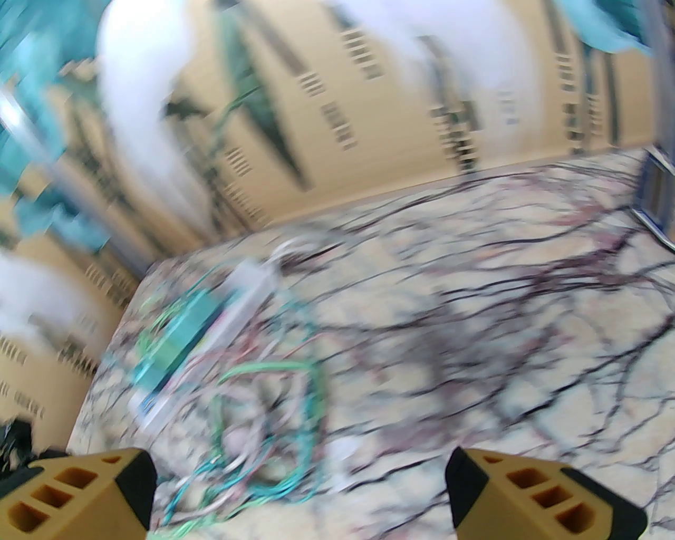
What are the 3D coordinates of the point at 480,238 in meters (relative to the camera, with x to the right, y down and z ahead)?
(0.213, -0.043, 0.390)

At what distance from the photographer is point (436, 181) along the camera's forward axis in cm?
52.3

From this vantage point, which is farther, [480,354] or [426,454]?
[480,354]

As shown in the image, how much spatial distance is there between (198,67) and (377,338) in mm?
463

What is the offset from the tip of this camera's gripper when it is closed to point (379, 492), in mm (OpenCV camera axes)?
(64, 145, 174)

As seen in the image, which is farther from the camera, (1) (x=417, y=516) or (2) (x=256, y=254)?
(2) (x=256, y=254)

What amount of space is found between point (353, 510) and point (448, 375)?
0.513 feet

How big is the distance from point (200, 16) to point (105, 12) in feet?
0.633

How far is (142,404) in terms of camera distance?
0.454m

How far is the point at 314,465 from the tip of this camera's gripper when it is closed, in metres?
0.263

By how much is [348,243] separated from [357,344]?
16.9 centimetres

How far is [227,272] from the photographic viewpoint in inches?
24.45

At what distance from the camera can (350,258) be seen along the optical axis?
1.588 feet

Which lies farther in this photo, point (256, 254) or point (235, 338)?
point (256, 254)

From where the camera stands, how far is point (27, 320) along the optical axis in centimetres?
58.2

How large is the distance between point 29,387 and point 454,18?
3.265ft

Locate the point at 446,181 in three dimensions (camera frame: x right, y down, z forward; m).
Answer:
(0.215, -0.139, 0.490)

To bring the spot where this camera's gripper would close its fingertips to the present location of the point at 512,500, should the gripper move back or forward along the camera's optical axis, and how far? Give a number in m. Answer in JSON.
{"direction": "back", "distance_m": 0.038}

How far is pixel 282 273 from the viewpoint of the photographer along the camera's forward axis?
0.540 m

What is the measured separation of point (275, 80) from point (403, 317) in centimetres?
36.8

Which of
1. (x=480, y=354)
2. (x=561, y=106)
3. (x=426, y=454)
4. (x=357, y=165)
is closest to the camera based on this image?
(x=426, y=454)

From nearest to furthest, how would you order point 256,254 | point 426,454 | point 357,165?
point 426,454 < point 357,165 < point 256,254

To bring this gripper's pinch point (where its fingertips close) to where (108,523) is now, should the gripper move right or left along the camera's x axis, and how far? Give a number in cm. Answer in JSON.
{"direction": "left", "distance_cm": 4.9}

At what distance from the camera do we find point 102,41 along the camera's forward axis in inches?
16.70

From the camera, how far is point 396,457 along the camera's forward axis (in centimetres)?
27.9

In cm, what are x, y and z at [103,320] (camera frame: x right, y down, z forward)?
(-49.3, 11.4, 75.8)

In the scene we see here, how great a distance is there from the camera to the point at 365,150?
1.687 ft
